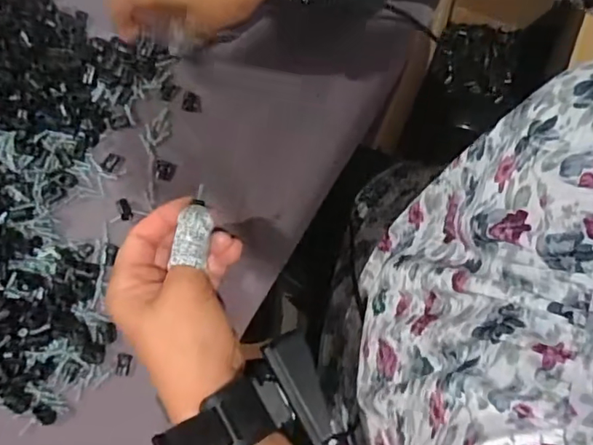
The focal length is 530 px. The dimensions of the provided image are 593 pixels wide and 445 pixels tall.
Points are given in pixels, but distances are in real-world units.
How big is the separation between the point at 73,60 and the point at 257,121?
0.14m

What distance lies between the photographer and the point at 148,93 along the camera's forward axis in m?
0.42

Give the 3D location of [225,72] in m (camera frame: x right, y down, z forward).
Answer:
(-0.053, -0.115, 0.418)

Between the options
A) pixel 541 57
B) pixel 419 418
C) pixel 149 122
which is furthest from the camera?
pixel 541 57

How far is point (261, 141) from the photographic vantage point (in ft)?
1.35

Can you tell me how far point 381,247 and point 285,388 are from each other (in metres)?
0.13

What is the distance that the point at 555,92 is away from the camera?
23.7 centimetres

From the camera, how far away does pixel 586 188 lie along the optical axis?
201 millimetres

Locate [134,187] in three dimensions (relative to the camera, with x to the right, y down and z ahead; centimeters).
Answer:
(-11.8, -2.5, 40.5)

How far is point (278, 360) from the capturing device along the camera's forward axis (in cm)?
32.8

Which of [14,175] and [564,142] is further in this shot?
[14,175]

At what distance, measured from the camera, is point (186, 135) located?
0.41 metres

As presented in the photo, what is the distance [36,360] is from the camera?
1.246ft

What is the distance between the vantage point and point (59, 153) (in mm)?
412

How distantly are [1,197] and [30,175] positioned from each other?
0.02m

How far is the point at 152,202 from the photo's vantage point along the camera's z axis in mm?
401

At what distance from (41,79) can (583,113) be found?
37.1cm

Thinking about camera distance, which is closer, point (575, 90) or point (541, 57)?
point (575, 90)

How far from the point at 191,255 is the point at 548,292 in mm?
204

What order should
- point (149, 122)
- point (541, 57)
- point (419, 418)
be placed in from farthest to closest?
1. point (541, 57)
2. point (149, 122)
3. point (419, 418)

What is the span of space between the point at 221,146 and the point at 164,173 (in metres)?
0.05

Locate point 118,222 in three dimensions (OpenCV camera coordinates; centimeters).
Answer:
(-13.0, 0.1, 40.3)

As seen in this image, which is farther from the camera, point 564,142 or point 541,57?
point 541,57
